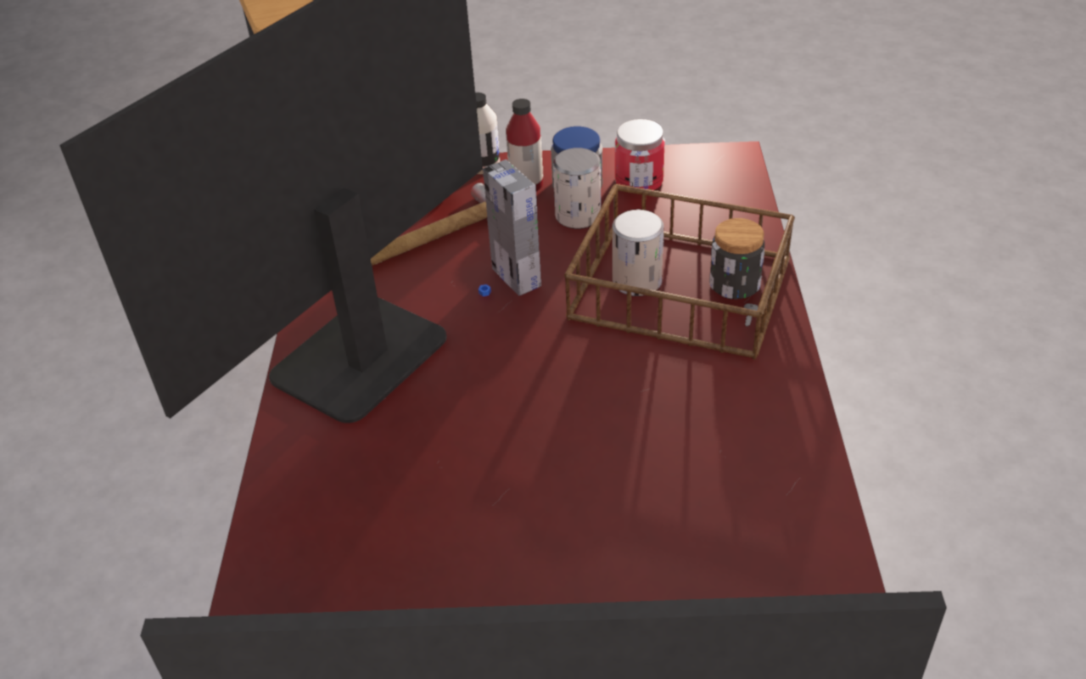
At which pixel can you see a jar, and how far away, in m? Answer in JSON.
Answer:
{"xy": [640, 154], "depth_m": 1.811}

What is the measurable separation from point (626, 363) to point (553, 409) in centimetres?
13.3

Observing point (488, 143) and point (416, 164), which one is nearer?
point (416, 164)

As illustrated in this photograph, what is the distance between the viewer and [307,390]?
1.54m

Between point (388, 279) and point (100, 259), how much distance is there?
146.3cm

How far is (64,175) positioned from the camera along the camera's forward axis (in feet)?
10.42

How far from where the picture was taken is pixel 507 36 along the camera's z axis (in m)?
3.67

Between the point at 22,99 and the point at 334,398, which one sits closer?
the point at 334,398

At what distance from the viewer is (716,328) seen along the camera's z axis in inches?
63.54

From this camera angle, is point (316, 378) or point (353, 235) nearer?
point (353, 235)

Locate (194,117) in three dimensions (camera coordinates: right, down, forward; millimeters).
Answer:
(-368, -235, 1185)

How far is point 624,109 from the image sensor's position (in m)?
3.30

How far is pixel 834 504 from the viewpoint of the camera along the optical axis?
137.1 cm

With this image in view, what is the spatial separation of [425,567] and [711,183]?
87.4 centimetres

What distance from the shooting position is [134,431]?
242.1cm

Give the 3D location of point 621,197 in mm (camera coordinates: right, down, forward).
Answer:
(130, -236, 1862)

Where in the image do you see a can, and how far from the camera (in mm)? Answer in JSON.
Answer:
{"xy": [638, 250], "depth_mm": 1611}

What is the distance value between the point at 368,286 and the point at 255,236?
21.2cm

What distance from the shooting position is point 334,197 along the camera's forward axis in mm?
1411
